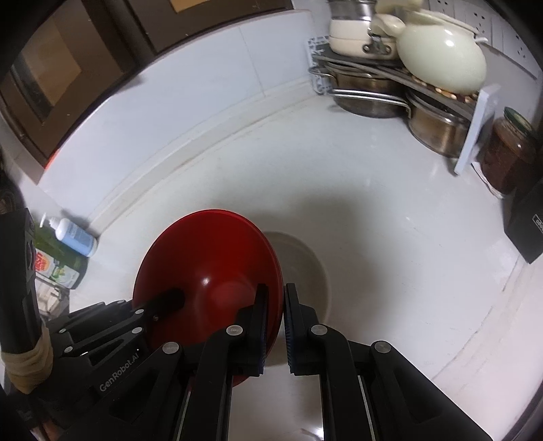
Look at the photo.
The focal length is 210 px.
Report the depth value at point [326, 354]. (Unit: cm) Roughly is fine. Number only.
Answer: 6
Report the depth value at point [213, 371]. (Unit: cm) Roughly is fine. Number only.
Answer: 5
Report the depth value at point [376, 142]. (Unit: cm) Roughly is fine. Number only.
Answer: 32
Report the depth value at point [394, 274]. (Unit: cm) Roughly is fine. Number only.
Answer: 21
